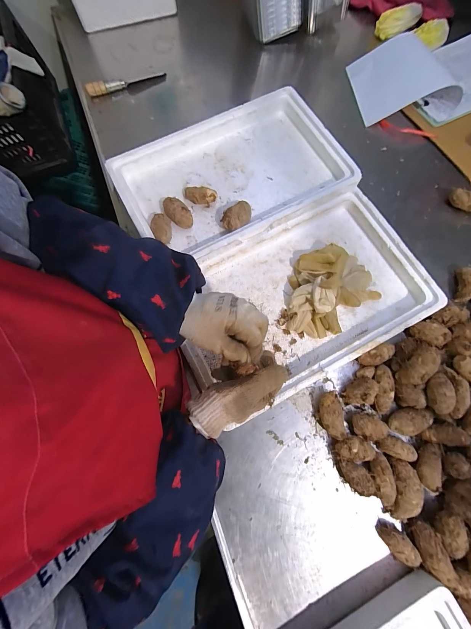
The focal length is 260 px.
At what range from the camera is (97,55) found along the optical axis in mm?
691

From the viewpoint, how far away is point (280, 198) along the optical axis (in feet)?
1.887

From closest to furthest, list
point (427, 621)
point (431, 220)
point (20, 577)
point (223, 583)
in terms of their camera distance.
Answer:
1. point (20, 577)
2. point (427, 621)
3. point (431, 220)
4. point (223, 583)

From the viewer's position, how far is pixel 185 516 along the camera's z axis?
28.8cm

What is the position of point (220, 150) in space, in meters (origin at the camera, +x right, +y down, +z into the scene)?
(-0.035, -0.376, 0.603)

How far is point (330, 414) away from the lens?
0.447m

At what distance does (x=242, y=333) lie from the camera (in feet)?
1.033

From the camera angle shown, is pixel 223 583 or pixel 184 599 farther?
pixel 184 599

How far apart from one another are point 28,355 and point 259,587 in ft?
1.649

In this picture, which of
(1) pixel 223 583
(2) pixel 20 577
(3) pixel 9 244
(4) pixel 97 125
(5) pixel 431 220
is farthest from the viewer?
(1) pixel 223 583

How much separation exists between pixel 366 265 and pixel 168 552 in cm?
54.7

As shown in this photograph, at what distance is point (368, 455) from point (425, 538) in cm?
13.5

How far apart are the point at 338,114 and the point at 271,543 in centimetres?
92.1

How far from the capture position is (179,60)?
2.305 ft

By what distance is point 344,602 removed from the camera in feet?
1.339

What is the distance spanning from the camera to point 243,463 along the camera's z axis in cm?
45.7

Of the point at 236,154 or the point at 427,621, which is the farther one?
the point at 236,154

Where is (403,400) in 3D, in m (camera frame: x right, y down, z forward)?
(0.294, 0.149, 0.459)

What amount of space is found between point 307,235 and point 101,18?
0.766 m

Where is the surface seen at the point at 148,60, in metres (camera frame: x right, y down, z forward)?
(-0.227, -0.661, 0.685)

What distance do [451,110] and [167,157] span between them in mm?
677

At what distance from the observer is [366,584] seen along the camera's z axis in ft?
1.361

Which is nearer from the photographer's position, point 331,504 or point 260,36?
point 331,504
